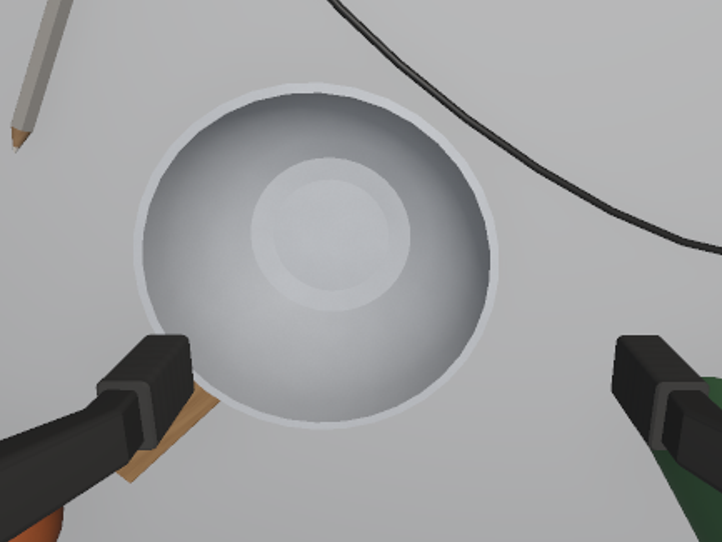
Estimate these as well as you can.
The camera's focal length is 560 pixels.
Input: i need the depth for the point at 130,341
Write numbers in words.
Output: Twenty-five centimetres.
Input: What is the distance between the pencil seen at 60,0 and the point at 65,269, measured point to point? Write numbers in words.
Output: Eleven centimetres.
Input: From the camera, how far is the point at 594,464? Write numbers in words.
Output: Twenty-six centimetres.
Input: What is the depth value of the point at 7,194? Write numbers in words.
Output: Twenty-four centimetres.
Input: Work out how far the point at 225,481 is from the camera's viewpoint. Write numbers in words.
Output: Twenty-eight centimetres.
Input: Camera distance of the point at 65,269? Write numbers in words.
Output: Twenty-four centimetres.
